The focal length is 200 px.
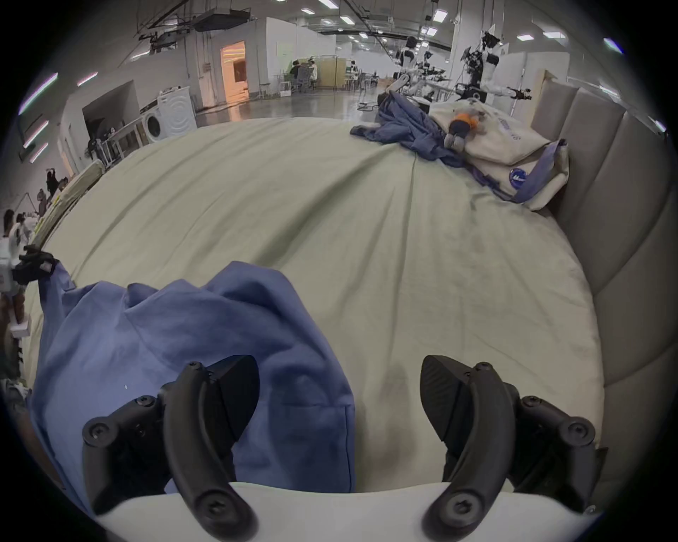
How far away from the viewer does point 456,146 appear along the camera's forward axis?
0.31m

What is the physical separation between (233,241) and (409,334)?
0.18 m

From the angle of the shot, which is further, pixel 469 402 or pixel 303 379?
pixel 303 379

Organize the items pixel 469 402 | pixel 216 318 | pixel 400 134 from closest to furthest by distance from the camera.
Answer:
pixel 469 402 < pixel 216 318 < pixel 400 134

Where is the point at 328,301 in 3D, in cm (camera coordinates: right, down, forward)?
(-0.8, 2.2, 14.9)

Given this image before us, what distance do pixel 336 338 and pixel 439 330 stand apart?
0.08 metres

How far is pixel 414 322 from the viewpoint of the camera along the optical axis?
0.460ft

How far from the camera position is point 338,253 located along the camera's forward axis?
0.580 feet

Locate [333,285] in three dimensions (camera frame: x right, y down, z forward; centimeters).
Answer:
(-0.4, 1.1, 15.8)

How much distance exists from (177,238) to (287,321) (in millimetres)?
171

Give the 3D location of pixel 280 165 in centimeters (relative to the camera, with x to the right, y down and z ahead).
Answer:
(-9.4, -17.0, 28.5)

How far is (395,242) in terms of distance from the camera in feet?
0.61

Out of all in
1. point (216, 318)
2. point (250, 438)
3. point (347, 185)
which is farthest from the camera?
point (347, 185)

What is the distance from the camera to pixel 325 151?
0.32 m

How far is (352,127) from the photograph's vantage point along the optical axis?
0.44m

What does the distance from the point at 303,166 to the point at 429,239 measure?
215mm

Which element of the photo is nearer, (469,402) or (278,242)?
(469,402)

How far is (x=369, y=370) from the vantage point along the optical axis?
120 millimetres

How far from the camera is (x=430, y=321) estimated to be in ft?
0.46

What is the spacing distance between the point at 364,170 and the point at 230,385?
0.30m

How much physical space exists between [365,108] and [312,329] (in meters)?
4.04

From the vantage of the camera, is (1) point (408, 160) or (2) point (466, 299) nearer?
(2) point (466, 299)

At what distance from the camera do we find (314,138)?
0.37 metres
